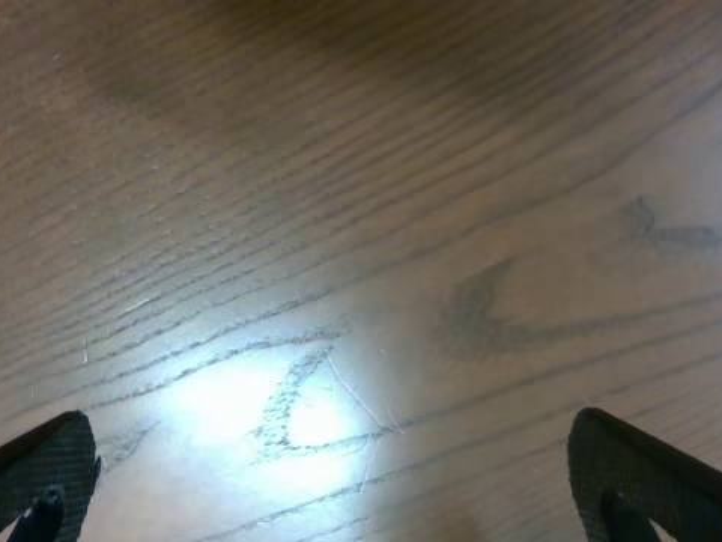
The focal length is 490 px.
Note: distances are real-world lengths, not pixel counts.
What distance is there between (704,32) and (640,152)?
45 mm

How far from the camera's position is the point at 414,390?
20.5cm

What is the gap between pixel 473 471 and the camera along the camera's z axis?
0.22m

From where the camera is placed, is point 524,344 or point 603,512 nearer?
point 603,512

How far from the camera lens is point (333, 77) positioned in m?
0.17

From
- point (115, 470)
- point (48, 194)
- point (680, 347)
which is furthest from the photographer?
point (680, 347)

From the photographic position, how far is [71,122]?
158 mm

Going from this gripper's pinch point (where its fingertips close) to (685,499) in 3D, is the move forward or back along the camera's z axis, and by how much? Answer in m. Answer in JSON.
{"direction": "back", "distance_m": 0.029}

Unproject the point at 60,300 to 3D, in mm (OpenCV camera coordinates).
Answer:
(-112, 11, 174)

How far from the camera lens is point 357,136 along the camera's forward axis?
0.570 feet

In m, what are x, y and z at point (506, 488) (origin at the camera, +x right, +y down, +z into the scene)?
(0.065, 0.098, 0.226)

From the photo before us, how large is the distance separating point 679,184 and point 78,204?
0.739 feet

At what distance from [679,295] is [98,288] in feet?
0.76

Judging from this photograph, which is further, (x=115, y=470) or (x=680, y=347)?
(x=680, y=347)

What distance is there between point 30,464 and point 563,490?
22.4 centimetres

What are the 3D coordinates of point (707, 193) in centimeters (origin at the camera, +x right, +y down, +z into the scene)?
(13.5, -3.0, 20.0)

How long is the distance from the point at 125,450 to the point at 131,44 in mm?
156

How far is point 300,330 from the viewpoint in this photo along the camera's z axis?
0.19 metres

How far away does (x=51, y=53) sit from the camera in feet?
0.50

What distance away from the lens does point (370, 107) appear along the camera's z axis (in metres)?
0.17

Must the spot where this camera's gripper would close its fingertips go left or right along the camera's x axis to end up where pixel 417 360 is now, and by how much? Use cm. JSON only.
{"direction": "right", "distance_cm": 3.0}

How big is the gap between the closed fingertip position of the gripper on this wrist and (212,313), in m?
0.10

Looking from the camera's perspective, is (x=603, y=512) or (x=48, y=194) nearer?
(x=603, y=512)

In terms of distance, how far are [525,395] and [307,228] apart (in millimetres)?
118

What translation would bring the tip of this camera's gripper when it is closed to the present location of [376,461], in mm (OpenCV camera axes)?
(14, 48, 118)

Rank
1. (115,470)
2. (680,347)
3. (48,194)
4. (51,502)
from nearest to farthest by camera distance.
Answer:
(51,502) < (48,194) < (115,470) < (680,347)

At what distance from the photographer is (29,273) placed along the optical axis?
0.556 ft
